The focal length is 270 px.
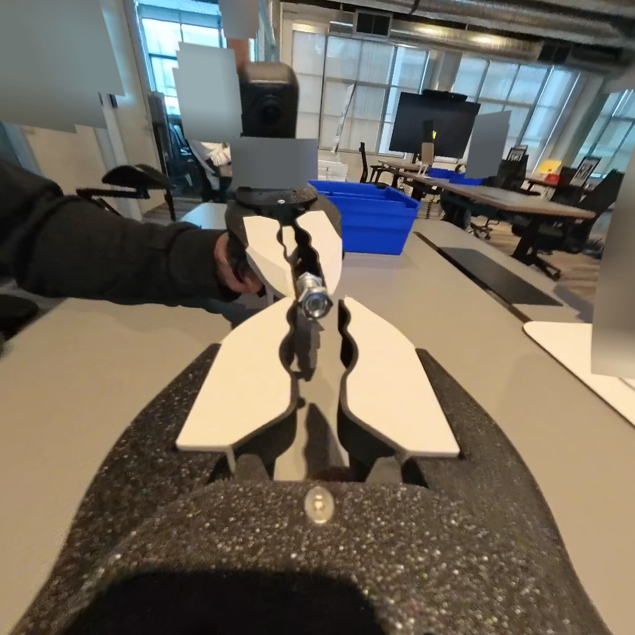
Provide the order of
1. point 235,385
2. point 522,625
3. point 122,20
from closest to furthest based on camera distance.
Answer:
point 522,625 → point 235,385 → point 122,20

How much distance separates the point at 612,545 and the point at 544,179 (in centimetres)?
585.7

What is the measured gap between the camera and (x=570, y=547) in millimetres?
155

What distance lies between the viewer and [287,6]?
15.570 ft

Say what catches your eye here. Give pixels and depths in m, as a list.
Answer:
- nut (314, 304): 0.144 m

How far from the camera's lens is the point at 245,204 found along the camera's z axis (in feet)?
0.722

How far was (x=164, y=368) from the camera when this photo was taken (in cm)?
23.8

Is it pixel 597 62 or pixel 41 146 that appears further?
pixel 597 62

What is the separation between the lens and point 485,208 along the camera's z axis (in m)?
2.348

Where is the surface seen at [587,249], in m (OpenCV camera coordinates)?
(3.921, -0.986, 3.871)

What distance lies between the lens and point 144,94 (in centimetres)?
324.8

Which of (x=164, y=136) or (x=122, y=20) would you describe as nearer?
(x=164, y=136)

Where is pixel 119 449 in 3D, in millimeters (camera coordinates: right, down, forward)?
(-45, 30, 61)

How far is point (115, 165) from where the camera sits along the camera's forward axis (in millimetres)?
2631

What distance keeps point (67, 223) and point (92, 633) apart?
400 millimetres

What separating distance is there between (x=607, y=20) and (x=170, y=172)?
22.354ft

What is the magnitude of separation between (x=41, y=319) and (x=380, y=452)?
372 mm

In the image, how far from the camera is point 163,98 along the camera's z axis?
1.409 m
